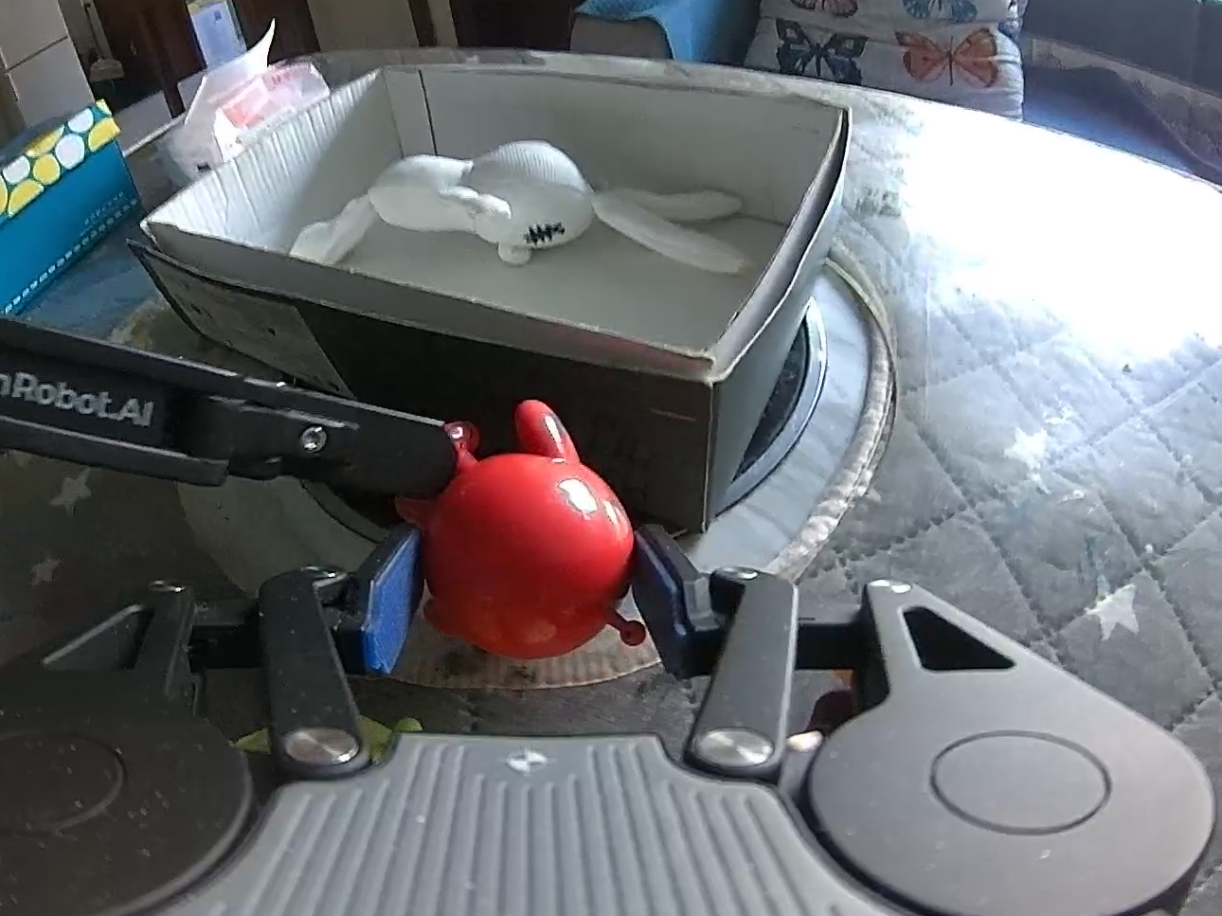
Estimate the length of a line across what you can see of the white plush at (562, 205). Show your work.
Physical size: about 18.6 cm
Edge pixels: (353, 201), (740, 209)
Size in pixels = sqrt((740 - 353)^2 + (209 - 201)^2) = 387 px
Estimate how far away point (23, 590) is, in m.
0.231
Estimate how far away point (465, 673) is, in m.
0.190
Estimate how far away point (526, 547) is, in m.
0.125
